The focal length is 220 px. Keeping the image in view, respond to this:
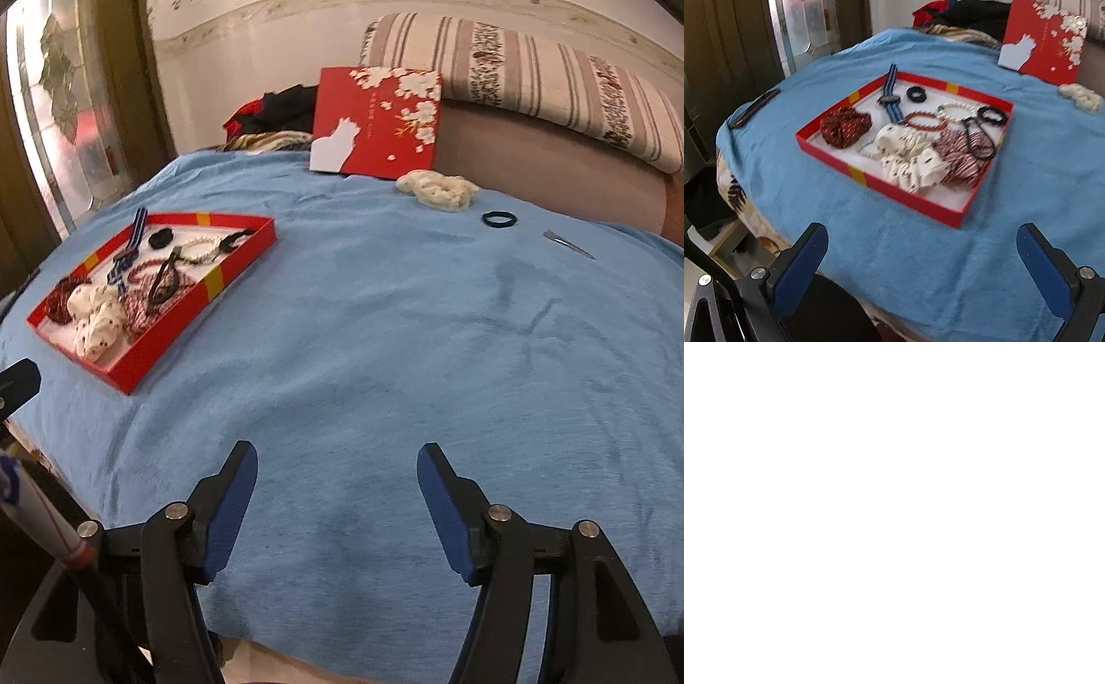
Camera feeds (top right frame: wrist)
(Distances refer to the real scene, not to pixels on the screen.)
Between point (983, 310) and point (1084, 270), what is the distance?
0.469ft

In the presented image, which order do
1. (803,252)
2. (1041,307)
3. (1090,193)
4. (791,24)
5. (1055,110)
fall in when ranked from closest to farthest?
(803,252) → (1041,307) → (1090,193) → (1055,110) → (791,24)

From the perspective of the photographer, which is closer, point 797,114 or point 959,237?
point 959,237

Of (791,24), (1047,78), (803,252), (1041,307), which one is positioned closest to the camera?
(803,252)

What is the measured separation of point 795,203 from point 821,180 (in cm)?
4.8

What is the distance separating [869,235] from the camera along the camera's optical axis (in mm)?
232

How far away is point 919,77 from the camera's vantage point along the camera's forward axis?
427 millimetres

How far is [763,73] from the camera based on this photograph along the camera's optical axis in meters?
0.772

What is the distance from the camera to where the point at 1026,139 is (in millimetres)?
315

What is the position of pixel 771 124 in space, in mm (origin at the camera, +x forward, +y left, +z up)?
(402, 255, 91)

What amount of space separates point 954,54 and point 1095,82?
0.474 metres

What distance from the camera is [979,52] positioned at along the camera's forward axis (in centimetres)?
59.4

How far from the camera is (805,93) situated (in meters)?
0.473

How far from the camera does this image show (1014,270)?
18.0cm

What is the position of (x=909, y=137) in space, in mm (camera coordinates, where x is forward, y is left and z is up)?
(250, -17, 37)

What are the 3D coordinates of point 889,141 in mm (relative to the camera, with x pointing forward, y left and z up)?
(249, 6, 33)

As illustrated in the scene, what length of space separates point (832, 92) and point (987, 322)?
0.487 metres

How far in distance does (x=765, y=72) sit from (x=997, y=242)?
1005mm

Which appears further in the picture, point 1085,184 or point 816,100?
point 816,100

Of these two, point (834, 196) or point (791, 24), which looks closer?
point (834, 196)

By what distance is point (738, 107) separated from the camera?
74.0cm

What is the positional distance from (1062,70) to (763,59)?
3.539ft

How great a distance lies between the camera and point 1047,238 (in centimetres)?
19.4
